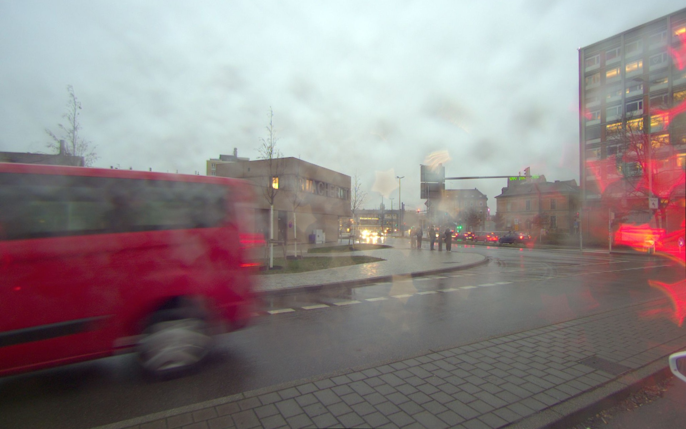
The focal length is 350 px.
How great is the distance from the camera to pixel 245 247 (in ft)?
12.7

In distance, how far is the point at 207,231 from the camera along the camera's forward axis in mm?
3636

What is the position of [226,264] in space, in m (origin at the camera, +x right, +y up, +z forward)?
(-1.26, -0.48, 3.72)

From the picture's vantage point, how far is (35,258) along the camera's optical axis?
2.85m

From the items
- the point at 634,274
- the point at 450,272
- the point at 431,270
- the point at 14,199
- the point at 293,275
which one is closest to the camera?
the point at 14,199

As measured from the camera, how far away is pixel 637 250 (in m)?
24.3

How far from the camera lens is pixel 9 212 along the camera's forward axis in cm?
282

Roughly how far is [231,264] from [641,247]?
29.8 m

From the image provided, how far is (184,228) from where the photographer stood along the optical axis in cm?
350

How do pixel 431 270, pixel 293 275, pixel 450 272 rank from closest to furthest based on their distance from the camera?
pixel 293 275, pixel 450 272, pixel 431 270

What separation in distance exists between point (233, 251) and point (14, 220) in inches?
70.1

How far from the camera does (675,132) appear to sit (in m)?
10.3

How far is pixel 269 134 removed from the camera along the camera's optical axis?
13550 millimetres

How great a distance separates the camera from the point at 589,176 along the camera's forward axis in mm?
71786

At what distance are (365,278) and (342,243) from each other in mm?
21097

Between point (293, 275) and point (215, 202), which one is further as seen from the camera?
point (293, 275)

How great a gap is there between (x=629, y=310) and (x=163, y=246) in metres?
30.4

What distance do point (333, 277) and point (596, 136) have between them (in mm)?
81316

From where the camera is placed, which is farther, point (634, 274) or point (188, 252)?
point (634, 274)

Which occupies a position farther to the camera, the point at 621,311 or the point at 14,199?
the point at 621,311

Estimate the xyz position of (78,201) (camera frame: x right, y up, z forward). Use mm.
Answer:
(-2305, 133, 3038)

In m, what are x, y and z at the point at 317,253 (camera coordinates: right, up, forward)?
(-1.62, -2.04, 20.62)

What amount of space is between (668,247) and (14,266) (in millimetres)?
31775
